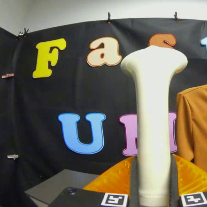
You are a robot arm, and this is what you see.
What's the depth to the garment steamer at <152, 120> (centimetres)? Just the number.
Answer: 12.7
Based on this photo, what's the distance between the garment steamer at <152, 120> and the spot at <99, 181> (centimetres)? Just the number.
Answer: 7.3
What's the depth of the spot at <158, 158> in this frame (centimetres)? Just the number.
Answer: 11.1
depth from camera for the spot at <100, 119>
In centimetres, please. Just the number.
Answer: 94.0
